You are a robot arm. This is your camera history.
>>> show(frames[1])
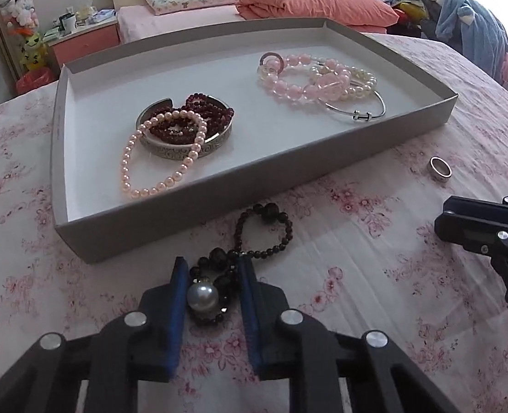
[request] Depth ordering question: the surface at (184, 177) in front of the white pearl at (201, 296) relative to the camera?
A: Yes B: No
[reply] B
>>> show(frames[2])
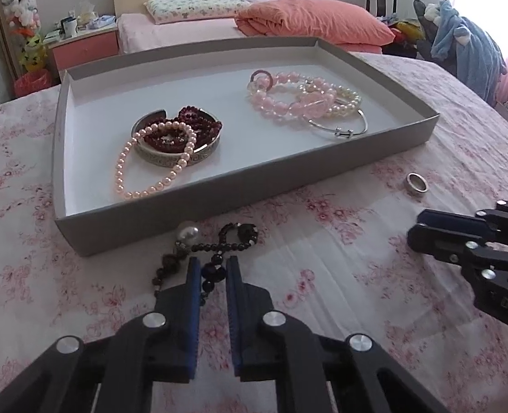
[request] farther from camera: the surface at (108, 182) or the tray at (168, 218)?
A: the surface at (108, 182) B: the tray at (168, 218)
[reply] A
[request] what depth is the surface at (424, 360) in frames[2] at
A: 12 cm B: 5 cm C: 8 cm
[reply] A
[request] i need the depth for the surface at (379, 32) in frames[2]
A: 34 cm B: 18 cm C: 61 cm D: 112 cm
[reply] D
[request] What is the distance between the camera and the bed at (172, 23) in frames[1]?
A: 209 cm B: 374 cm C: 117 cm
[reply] C
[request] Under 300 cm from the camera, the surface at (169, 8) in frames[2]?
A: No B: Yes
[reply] B
